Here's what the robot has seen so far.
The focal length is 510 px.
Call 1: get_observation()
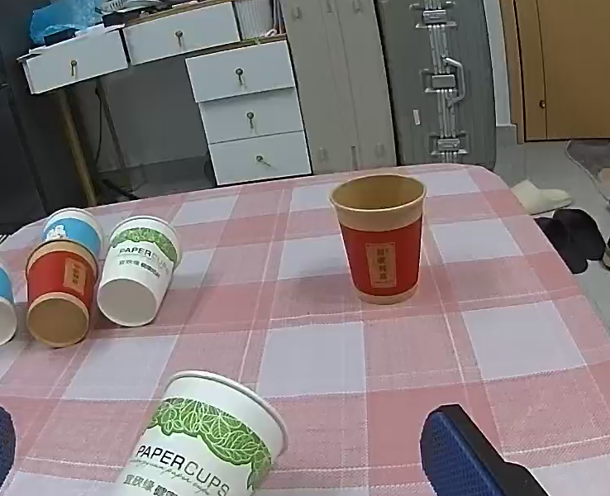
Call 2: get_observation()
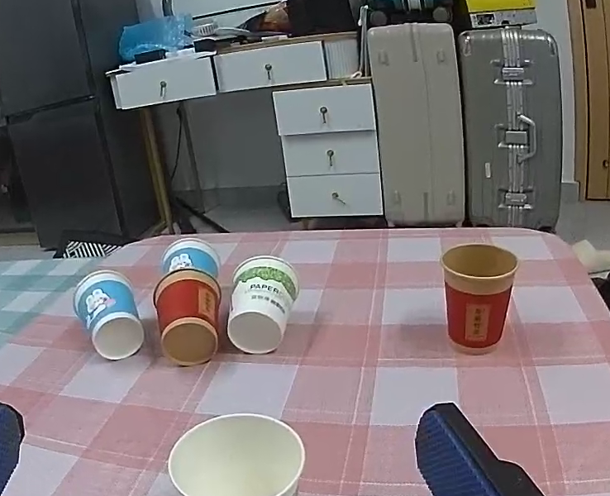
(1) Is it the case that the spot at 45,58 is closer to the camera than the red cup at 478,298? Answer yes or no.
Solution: no
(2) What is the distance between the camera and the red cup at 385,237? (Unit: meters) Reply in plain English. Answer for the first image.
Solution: Around 0.37 m.
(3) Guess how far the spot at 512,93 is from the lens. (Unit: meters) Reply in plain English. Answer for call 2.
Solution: Approximately 1.57 m.
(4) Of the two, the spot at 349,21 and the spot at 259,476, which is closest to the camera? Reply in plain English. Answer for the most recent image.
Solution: The spot at 259,476 is nearer the lens.
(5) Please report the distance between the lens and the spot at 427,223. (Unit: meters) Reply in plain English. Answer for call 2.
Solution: It's roughly 1.84 m from the lens.
